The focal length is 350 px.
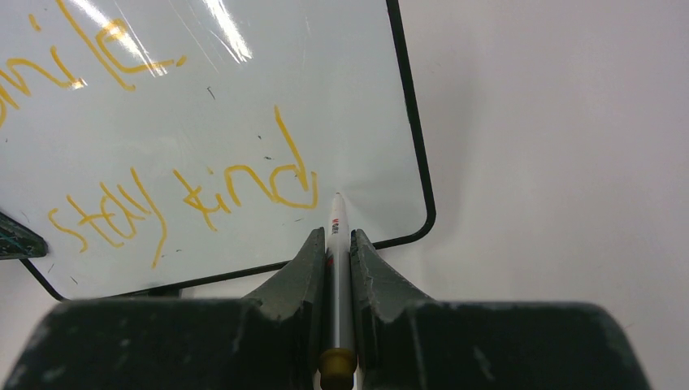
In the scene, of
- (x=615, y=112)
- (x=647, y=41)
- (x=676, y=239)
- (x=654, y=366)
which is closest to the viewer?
(x=654, y=366)

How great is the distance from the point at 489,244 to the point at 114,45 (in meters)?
0.27

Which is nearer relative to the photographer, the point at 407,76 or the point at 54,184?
the point at 407,76

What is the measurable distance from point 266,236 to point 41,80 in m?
0.17

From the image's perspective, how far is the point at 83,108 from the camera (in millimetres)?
218

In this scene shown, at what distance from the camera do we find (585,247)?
24.2cm

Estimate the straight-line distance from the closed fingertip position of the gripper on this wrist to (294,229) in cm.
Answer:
11.2

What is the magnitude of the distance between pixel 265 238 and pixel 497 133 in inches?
8.22

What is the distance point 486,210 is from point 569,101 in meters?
0.12

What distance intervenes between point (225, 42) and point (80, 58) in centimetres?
8.8

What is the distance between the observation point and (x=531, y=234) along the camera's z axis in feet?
0.83

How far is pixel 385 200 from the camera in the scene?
0.804ft

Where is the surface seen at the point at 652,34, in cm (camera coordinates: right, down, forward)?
(27.3, -14.3, 30.8)

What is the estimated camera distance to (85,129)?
0.738 feet

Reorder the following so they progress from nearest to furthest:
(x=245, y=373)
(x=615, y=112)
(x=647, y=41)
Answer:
(x=245, y=373)
(x=615, y=112)
(x=647, y=41)

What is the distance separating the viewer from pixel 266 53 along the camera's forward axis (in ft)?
0.66

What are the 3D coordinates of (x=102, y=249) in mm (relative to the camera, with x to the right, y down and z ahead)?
(-186, 41, 270)

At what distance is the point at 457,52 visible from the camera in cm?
34.3

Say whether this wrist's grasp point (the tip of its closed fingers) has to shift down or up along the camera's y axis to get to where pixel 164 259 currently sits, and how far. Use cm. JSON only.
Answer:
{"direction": "down", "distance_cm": 3.3}

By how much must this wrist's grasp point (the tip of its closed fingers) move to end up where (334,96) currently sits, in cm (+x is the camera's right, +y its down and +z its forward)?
(-0.4, -7.7, 6.3)

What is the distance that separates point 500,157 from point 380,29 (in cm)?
15.3

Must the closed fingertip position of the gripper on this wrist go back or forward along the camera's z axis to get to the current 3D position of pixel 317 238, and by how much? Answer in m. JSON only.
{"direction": "back", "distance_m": 0.020}

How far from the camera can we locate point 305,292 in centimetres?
8.2

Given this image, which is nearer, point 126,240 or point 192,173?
point 192,173

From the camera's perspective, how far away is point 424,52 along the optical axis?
0.35 meters

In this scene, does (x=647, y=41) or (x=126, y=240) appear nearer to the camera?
(x=126, y=240)

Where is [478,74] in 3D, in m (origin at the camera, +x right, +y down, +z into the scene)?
(0.127, -0.113, 0.326)
